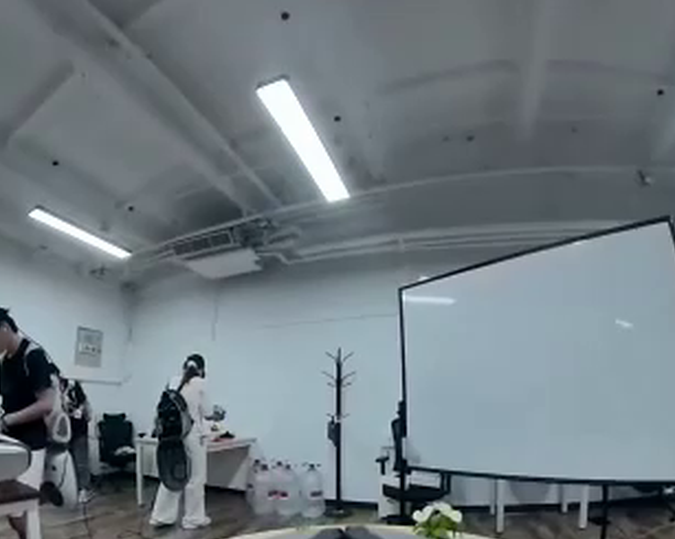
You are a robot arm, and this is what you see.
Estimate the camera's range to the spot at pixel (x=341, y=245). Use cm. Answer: roughly 349.9 centimetres
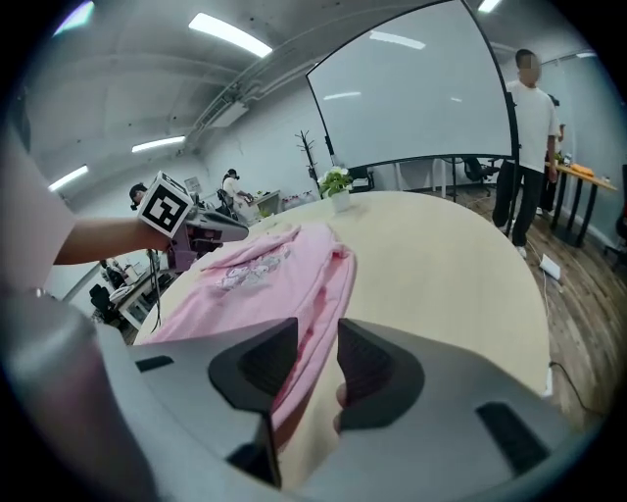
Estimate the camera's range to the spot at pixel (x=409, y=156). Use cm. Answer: roughly 72.5 centimetres
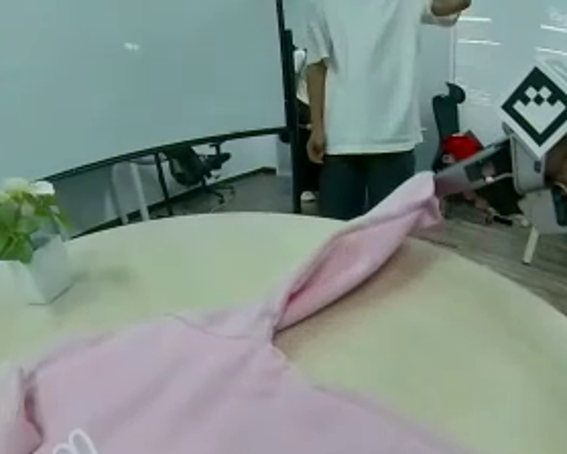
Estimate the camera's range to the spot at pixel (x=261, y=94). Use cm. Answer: roughly 100.9 centimetres
